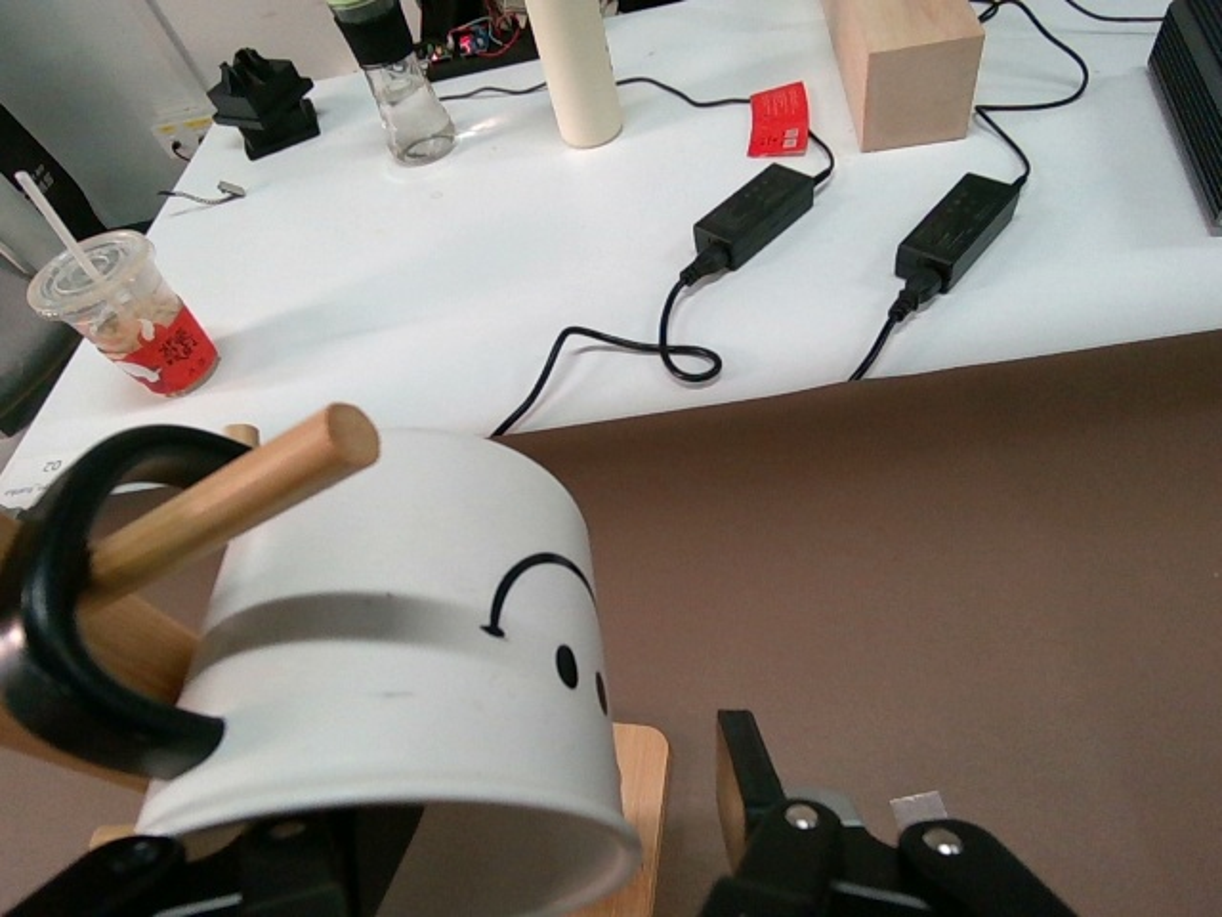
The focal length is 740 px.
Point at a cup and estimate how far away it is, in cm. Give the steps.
Pixel: (128, 314)
Edge pixels: (103, 353), (160, 271)
Apparent size = sqrt((160 - 103)^2 + (353 - 271)^2) = 100 px
Real size ≈ 8.0 cm
Depth = focal length * real size / apparent size = 740 * 8.0 / 100 = 59.2 cm
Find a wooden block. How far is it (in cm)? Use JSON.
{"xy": [905, 52], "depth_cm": 61.1}
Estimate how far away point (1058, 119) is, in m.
0.657
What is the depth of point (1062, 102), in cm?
66.9
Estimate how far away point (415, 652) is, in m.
0.127
